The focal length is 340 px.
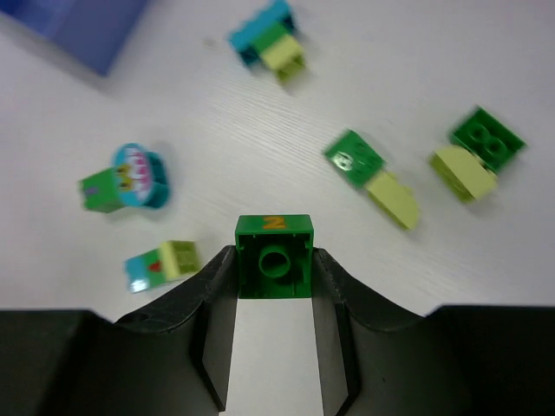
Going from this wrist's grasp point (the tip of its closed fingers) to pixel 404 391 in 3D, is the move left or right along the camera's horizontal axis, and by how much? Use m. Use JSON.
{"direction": "right", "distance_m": 0.018}

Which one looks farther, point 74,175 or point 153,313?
point 74,175

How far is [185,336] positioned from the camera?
0.210ft

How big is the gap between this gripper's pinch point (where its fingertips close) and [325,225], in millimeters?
160

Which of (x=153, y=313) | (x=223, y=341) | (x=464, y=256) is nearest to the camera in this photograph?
(x=153, y=313)

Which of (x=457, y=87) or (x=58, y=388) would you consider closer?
(x=58, y=388)

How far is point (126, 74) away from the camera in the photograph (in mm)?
371

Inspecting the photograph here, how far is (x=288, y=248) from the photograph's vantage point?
0.141 meters

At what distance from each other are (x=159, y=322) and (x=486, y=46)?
342mm

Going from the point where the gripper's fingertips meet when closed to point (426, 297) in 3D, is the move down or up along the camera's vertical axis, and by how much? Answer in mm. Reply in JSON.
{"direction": "down", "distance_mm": 54}

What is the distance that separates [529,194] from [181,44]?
13.94 inches

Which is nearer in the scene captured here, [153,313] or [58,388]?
[58,388]

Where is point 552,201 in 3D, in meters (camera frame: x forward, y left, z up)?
(0.265, -0.218, 0.004)

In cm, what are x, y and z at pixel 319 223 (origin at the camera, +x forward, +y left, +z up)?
(30.4, -4.0, -1.5)

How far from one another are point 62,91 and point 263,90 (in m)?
0.240

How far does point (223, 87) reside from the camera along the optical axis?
342 mm

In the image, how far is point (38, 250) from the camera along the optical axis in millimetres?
369

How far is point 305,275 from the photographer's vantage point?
0.466ft

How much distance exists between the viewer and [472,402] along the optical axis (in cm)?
3.0

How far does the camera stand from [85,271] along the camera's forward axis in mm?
352

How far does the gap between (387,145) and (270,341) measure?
20.1 cm

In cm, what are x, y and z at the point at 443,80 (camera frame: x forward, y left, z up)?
(29.5, -14.7, 11.0)

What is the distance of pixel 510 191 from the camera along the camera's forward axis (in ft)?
0.894

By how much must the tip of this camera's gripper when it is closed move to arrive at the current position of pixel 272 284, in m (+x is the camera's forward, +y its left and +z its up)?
(-0.005, 0.001, -0.012)

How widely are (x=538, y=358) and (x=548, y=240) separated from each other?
0.300 metres

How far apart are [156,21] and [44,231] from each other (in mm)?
261

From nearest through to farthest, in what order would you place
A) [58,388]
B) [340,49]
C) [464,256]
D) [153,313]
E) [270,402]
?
[58,388] → [153,313] → [464,256] → [270,402] → [340,49]
